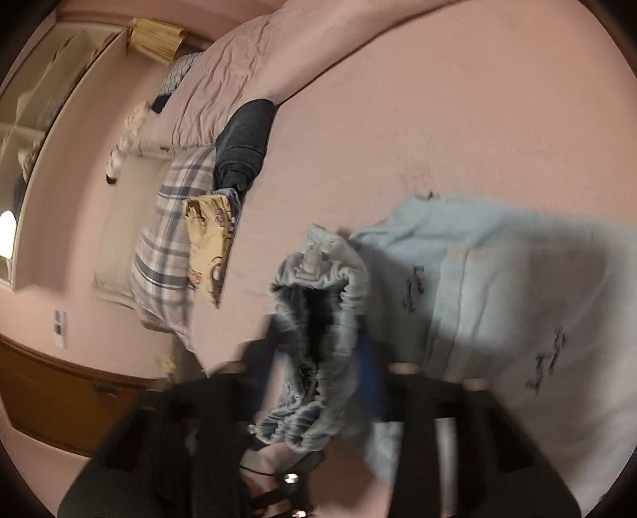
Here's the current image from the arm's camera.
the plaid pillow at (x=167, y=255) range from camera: 62.2cm
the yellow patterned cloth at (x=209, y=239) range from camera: 49.5cm
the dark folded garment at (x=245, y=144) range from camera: 43.6cm
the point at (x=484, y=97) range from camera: 12.5cm
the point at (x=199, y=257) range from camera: 54.1cm
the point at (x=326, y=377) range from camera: 10.9cm
